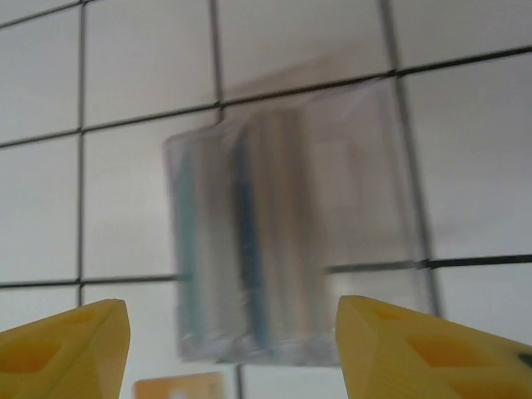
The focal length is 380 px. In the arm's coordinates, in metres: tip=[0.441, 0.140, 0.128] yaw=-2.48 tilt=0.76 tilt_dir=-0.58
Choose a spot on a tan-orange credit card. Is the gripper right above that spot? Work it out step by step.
Tan-orange credit card: pixel (197, 389)
Going straight down, the gripper lands at: (296, 292)
Error right in the image ≈ -0.057 m
Error up in the image ≈ -0.050 m
Image right, in the arm's axes = (cos(yaw), sin(yaw)) = (cos(-2.48), sin(-2.48)) = (-0.789, -0.614)
Image up, in the arm's axes = (-sin(yaw), cos(yaw)) = (0.614, -0.789)
Move = error right × image right + error up × image up = -0.057 × (-0.789, -0.614) + (-0.050) × (0.614, -0.789) = (0.014, 0.074) m
Goal = tip + move = (0.441, 0.140) + (0.014, 0.074) = (0.455, 0.214) m
Distance to move = √(0.014² + 0.074²) = 0.075 m
Lined up (within 0.02 m)? 0.075 ≥ 0.02, so no
